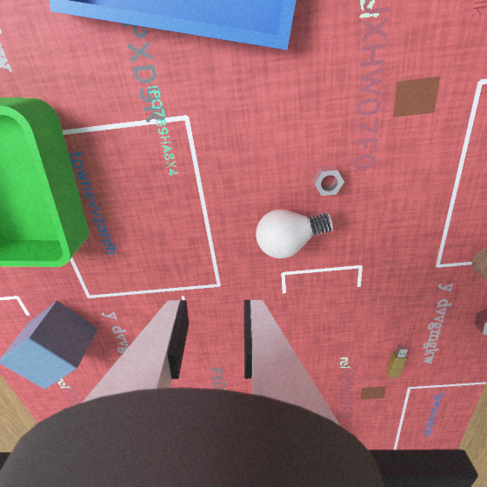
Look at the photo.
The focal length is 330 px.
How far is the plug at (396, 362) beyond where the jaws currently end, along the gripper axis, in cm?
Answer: 13.8cm
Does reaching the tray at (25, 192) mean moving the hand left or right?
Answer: left
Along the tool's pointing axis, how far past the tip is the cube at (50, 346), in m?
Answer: 0.106m
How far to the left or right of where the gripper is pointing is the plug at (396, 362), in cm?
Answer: right: 17.5cm
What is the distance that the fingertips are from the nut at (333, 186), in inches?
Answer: 6.5in
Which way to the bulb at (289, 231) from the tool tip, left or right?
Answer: right
